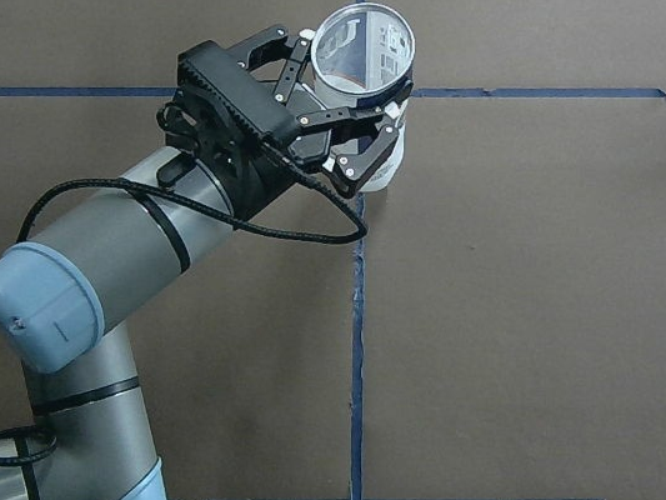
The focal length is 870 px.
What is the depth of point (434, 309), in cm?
81.9
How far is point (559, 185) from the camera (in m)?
0.861
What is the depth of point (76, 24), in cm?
92.5
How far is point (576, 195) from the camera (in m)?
0.859
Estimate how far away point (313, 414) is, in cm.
78.5
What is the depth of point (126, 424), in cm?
60.7
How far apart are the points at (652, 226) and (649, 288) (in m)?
0.063
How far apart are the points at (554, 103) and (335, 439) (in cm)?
39.9
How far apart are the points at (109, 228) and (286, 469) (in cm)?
33.3
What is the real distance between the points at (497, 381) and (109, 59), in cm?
50.9
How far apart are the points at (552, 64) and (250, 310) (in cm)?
39.8
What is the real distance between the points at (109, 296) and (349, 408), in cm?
32.1
